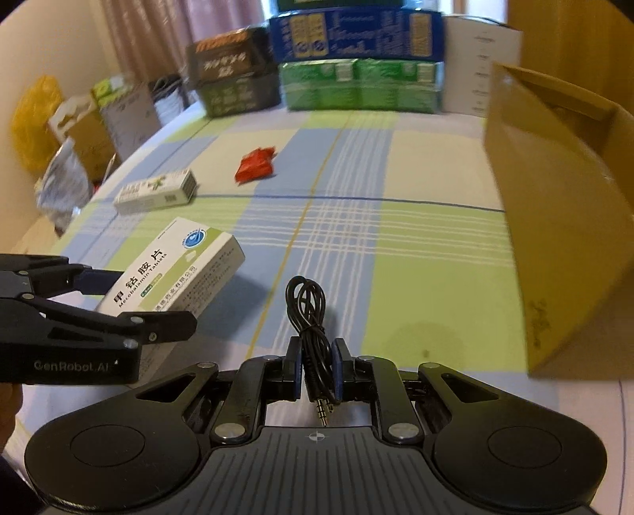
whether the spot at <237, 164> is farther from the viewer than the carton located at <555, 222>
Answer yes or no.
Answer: yes
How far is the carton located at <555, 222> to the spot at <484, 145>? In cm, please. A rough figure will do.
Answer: roughly 26 cm
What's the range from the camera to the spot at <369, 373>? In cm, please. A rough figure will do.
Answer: roughly 9 cm
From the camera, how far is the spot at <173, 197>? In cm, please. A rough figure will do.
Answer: roughly 33 cm
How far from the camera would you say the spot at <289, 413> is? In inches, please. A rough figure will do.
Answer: roughly 7 in
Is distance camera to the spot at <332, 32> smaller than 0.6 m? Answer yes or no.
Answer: yes
